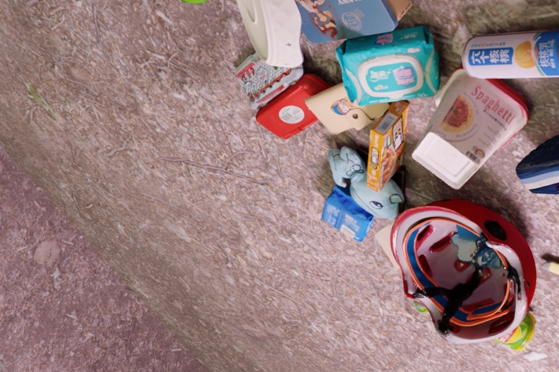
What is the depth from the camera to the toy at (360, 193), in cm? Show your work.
Edge pixels: (327, 154), (400, 211)
Actual size across the view ≈ 15.6 cm
Size in pixels = √((400 − 327)² + (211 − 154)²) = 93 px
Focal length ≈ 720 px
Distance = focal length × actual size ÷ size in pixels = 720 × 15.6 ÷ 93 = 120.8 cm
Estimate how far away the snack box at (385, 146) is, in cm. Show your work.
Edge pixels: (390, 103), (381, 189)
Actual size across the view ≈ 13.4 cm
Size in pixels = √((390 − 381)² + (189 − 103)²) = 86 px
Distance = focal length × actual size ÷ size in pixels = 720 × 13.4 ÷ 86 = 112.2 cm
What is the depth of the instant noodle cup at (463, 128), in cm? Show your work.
Edge pixels: (502, 80), (434, 174)
Actual size across the view ≈ 15.0 cm
Size in pixels = √((502 − 434)² + (174 − 80)²) = 116 px
Distance = focal length × actual size ÷ size in pixels = 720 × 15.0 ÷ 116 = 93.1 cm
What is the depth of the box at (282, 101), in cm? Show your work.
Edge pixels: (237, 67), (317, 121)
Actual size across the view ≈ 15.9 cm
Size in pixels = √((317 − 237)² + (121 − 67)²) = 97 px
Distance = focal length × actual size ÷ size in pixels = 720 × 15.9 ÷ 97 = 118.0 cm
